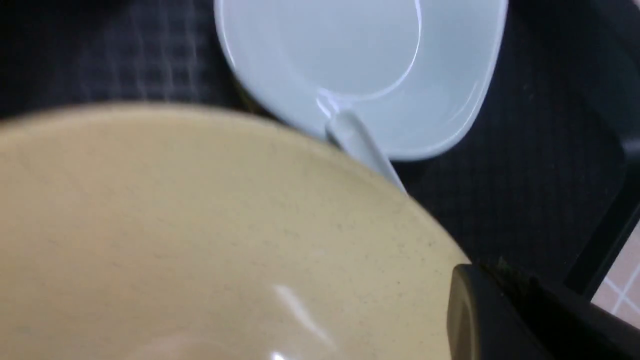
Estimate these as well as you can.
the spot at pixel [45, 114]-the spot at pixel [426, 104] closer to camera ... the spot at pixel [45, 114]
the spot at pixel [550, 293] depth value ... 10.0 cm
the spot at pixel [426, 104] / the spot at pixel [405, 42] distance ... 3.9 cm
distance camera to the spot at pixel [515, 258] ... 25.6 cm
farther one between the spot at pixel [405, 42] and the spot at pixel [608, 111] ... the spot at pixel [608, 111]
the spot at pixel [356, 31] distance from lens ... 23.1 cm
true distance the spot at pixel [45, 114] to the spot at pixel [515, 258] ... 24.5 cm
